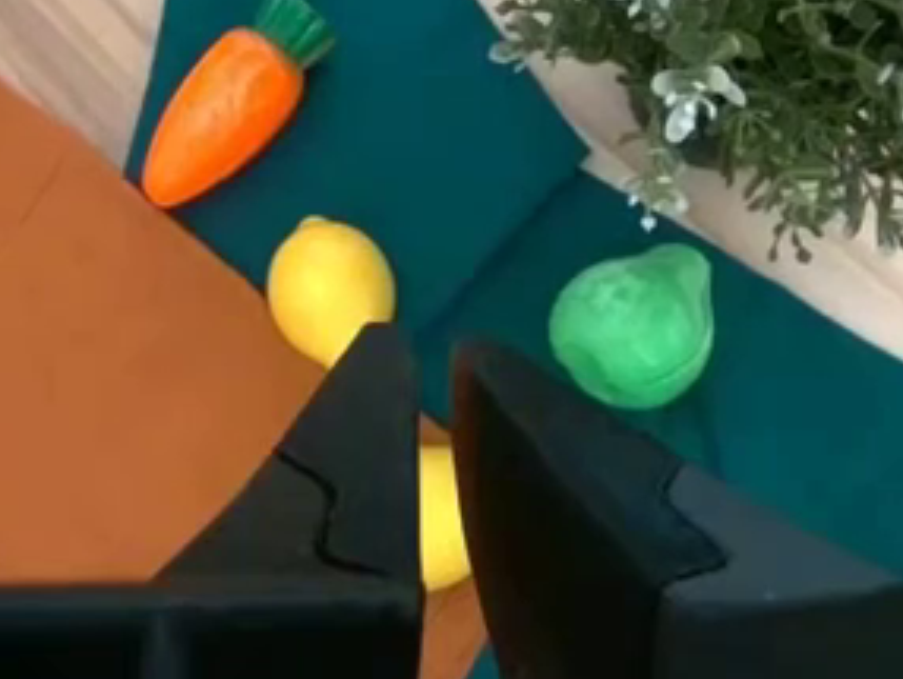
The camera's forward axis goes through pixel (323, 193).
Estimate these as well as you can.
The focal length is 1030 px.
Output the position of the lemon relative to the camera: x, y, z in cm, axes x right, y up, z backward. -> 0.6, -3.0, -34.4
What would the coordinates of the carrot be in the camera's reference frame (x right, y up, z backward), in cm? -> -3.1, 3.5, -37.1
